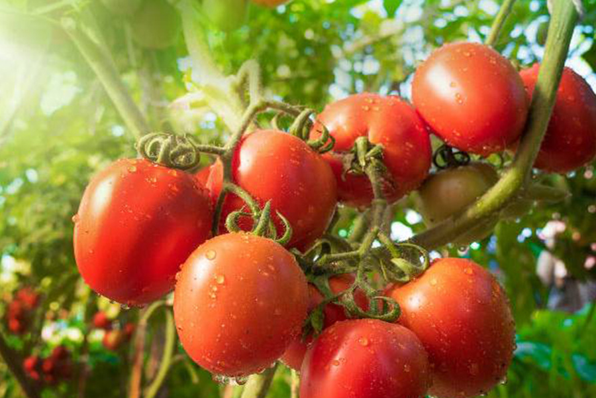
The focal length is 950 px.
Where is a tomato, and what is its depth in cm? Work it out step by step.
Location: (138, 229)
Opposite edges: (97, 291), (177, 170)
Span in pixels = sqrt((177 - 97)^2 + (291 - 170)^2) = 145 px
Real span ≈ 6.7 cm
Depth = focal length * real span / span in pixels = 950 * 6.7 / 145 = 43.9 cm
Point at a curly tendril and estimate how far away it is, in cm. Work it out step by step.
Location: (169, 150)
Opposite edges: (137, 142), (200, 157)
Span in pixels = sqrt((200 - 137)^2 + (157 - 142)^2) = 65 px
Real span ≈ 3.1 cm
Depth = focal length * real span / span in pixels = 950 * 3.1 / 65 = 45.3 cm
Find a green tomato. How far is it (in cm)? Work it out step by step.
Location: (453, 190)
Opposite edges: (419, 209), (493, 168)
Span in pixels = sqrt((493 - 419)^2 + (209 - 168)^2) = 85 px
Real span ≈ 4.7 cm
Depth = focal length * real span / span in pixels = 950 * 4.7 / 85 = 52.5 cm
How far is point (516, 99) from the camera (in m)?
0.488
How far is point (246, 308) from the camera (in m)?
0.405
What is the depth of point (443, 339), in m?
0.434
